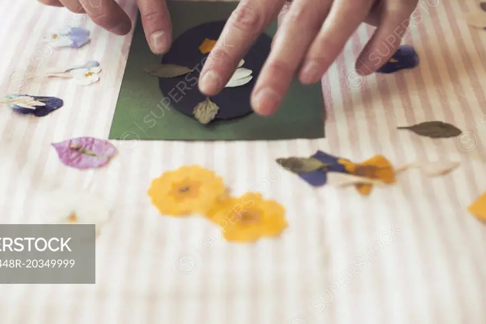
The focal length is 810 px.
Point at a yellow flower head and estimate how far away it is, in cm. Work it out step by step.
Pixel: (186, 190)
Edges: (149, 196), (225, 186)
Apparent span = √((225 − 149)² + (196 − 186)²) = 77 px
Physical span ≈ 4.2 cm
Distance = focal length × physical span ÷ apparent span = 810 × 4.2 ÷ 77 = 44.2 cm
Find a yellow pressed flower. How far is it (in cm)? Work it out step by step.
Pixel: (248, 217)
Edges: (207, 215), (285, 219)
Apparent span = √((285 − 207)² + (219 − 215)²) = 78 px
Physical span ≈ 4.2 cm
Distance = focal length × physical span ÷ apparent span = 810 × 4.2 ÷ 78 = 43.6 cm
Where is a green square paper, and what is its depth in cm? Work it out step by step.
Pixel: (182, 127)
Edges: (124, 78), (323, 117)
Apparent span = √((323 − 124)² + (117 − 78)²) = 203 px
Physical span ≈ 12.1 cm
Distance = focal length × physical span ÷ apparent span = 810 × 12.1 ÷ 203 = 48.3 cm
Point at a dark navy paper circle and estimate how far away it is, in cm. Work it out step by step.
Pixel: (196, 59)
Edges: (160, 78), (257, 73)
Apparent span = √((257 − 160)² + (78 − 73)²) = 97 px
Physical span ≈ 6.1 cm
Distance = focal length × physical span ÷ apparent span = 810 × 6.1 ÷ 97 = 50.9 cm
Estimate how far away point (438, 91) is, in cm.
49.7
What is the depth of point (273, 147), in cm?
46.7
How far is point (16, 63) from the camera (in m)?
0.520
